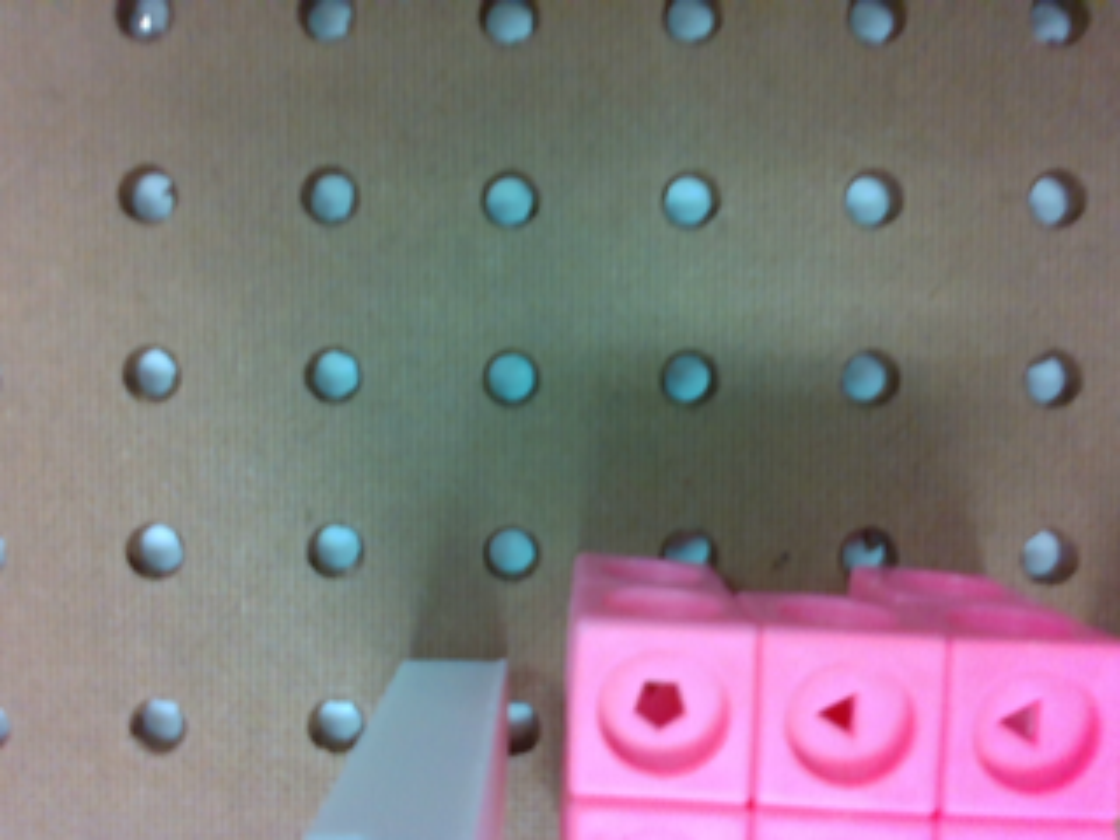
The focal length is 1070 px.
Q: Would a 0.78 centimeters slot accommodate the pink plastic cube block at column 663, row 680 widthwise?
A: no
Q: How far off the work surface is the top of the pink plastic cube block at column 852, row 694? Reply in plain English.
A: Its top is 4.1 centimeters up.
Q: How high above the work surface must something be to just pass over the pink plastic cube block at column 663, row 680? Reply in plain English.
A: It reaches 4.1 centimeters.
